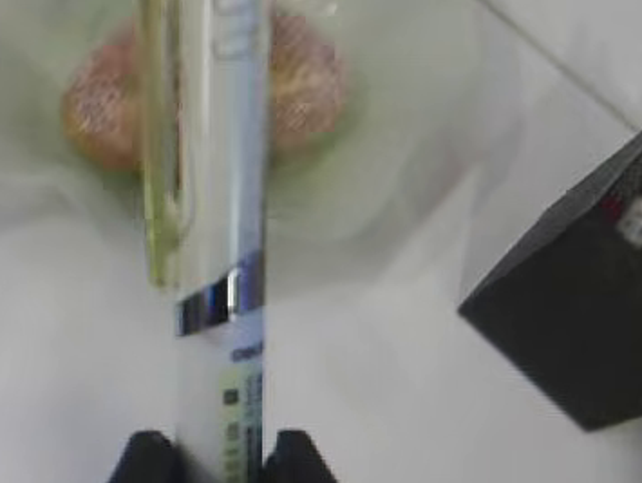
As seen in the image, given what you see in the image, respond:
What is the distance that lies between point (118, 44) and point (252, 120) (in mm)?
240

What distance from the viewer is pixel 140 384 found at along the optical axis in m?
0.337

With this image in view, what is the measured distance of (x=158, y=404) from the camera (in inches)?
13.22

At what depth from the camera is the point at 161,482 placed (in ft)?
0.321

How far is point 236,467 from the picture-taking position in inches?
4.33

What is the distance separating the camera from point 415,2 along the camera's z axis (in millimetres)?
383

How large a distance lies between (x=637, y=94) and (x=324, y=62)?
16.8 cm

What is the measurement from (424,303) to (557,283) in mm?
70

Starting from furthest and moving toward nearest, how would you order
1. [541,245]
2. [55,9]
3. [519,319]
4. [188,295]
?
[55,9], [519,319], [541,245], [188,295]

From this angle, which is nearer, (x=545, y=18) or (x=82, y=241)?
(x=82, y=241)

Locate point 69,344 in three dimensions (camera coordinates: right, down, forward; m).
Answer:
(-0.098, 0.040, 0.337)

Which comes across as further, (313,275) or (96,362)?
(313,275)

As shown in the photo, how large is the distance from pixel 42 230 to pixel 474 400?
0.617 ft

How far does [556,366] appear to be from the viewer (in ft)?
1.165

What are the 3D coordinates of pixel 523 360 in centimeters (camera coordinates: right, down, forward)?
(8.1, 4.8, 36.8)

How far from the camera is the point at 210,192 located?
0.347 ft

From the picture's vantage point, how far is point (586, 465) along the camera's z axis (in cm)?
36.6

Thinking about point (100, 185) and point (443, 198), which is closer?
point (100, 185)

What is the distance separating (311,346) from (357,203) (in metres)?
0.064

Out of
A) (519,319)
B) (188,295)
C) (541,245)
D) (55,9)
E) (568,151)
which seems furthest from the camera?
(568,151)

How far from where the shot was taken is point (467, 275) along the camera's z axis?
1.267 ft

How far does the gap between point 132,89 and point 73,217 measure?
6.4 centimetres

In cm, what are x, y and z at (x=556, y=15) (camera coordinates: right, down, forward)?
(11.1, -10.7, 44.4)
